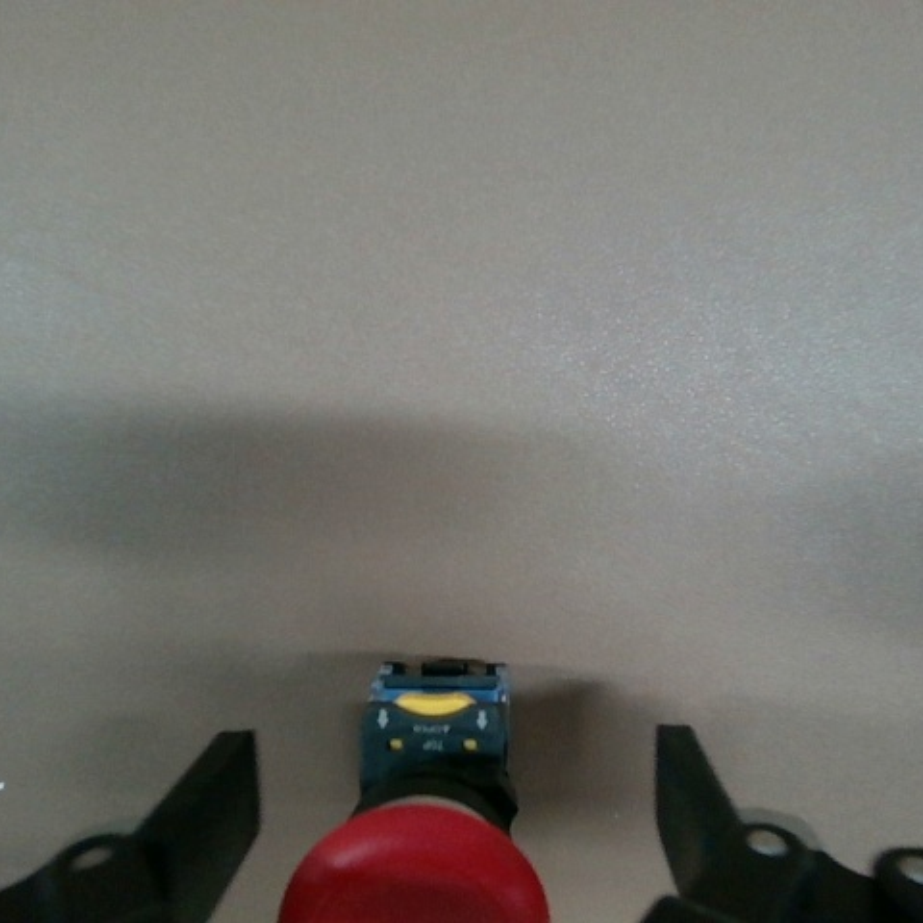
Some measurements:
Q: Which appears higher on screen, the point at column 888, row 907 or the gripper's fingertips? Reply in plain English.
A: In the picture, the gripper's fingertips appear higher than the point at column 888, row 907.
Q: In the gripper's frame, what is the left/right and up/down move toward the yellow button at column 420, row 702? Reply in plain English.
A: It needs 0.6 cm left and 2.1 cm up.
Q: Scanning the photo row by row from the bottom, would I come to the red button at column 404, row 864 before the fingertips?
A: Yes.
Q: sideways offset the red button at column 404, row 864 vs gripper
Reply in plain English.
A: 0.3 cm left, roughly.
